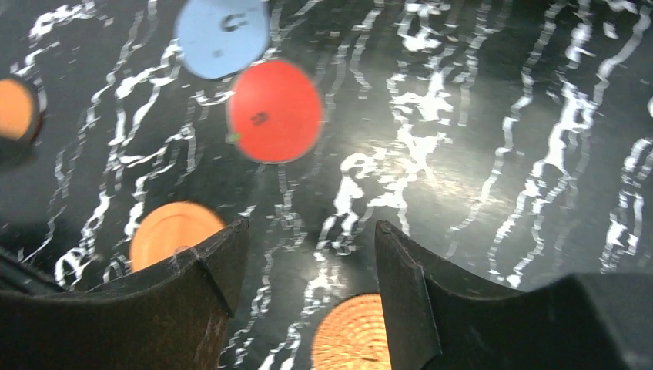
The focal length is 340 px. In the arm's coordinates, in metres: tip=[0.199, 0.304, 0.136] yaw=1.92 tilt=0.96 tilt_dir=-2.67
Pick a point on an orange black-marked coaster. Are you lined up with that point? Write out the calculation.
Orange black-marked coaster: pixel (19, 98)
Spot straight below the gripper: (340, 221)
Error right in the picture ≈ -0.297 m
Error up in the picture ≈ 0.114 m
Picture right, in the arm's axes = (cos(yaw), sin(yaw)) = (cos(1.92), sin(1.92)) = (-0.342, 0.940)
Picture up, in the arm's axes = (-sin(yaw), cos(yaw)) = (-0.940, -0.342)
Move = error right × picture right + error up × picture up = -0.297 × (-0.342, 0.940) + 0.114 × (-0.940, -0.342) = (-0.006, -0.318) m
New position = tip + move = (0.199, 0.304) + (-0.006, -0.318) = (0.193, -0.014) m
Length of the move = √((-0.006)² + (-0.318)²) = 0.318 m
Lined up (within 0.02 m)? 0.318 ≥ 0.02, so no
